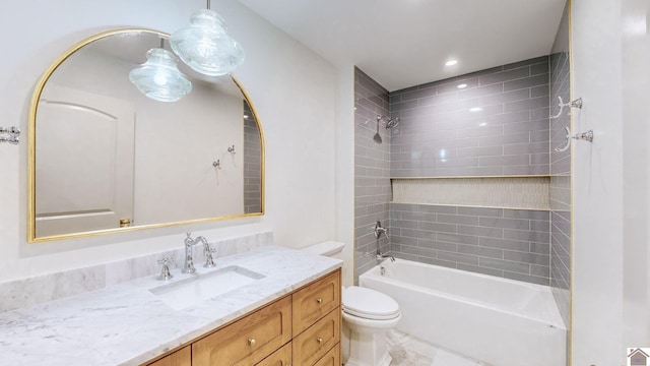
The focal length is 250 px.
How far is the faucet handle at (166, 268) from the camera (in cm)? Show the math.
Opposite edges: (165, 257), (165, 280)
Actual size ≈ 11.1 cm
Size in pixels = 280 - 257 = 23 px
Depth = focal length × actual size / size in pixels = 250 × 11.1 / 23 = 120.7 cm
